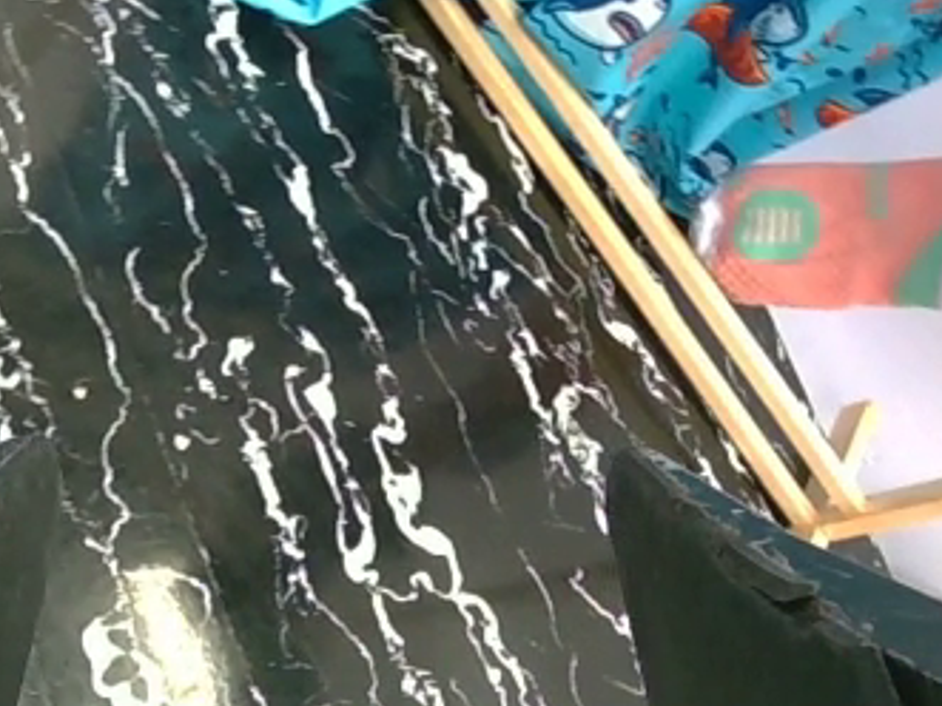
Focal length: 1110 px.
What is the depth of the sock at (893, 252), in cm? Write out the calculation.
Physical span: about 7.4 cm
Edges: (888, 166), (897, 305)
Apparent span = sqrt((897 - 888)^2 + (305 - 166)^2) = 139 px
Depth = focal length * physical span / apparent span = 1110 * 7.4 / 139 = 59.1 cm
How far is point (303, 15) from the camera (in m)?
0.572
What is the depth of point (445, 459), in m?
0.561
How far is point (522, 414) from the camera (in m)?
0.607
